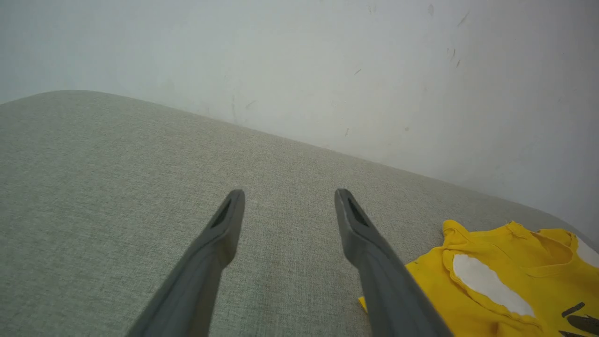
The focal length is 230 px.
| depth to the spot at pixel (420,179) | 39.7 cm |
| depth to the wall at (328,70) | 47.3 cm |
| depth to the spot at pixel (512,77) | 45.4 cm |
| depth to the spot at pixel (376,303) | 6.4 cm |
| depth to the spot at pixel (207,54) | 46.9 cm |
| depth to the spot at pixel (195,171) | 25.0 cm |
